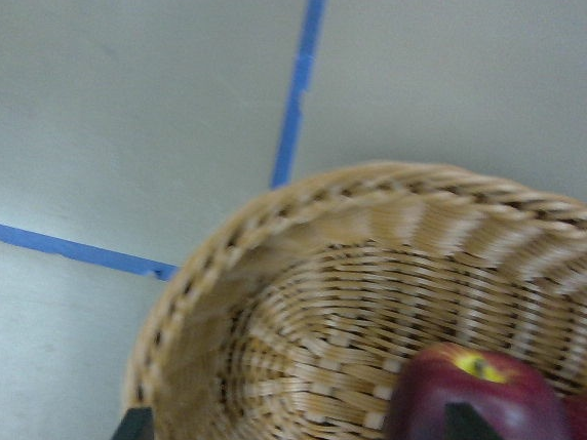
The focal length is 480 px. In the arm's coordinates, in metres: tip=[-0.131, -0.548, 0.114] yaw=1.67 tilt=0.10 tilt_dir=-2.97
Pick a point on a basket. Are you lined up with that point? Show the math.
Basket: pixel (271, 351)
Spot straight below the gripper: (285, 349)
Gap right in the image ≈ -0.007 m
Gap up in the image ≈ 0.000 m
Image right, in the arm's axes = (cos(yaw), sin(yaw)) = (cos(1.67), sin(1.67)) = (-0.099, 0.995)
Image up, in the arm's axes = (-sin(yaw), cos(yaw)) = (-0.995, -0.099)
Move = gap right * image right + gap up * image up = -0.007 * (-0.099, 0.995) + 0.000 * (-0.995, -0.099) = (0.001, -0.007) m
Target = tip + move = (-0.131, -0.548) + (0.001, -0.007) = (-0.130, -0.555) m
Length of the move = sqrt(0.001^2 + (-0.007)^2) = 0.007 m
Lined up (within 0.02 m)? 0.007 < 0.02, so yes
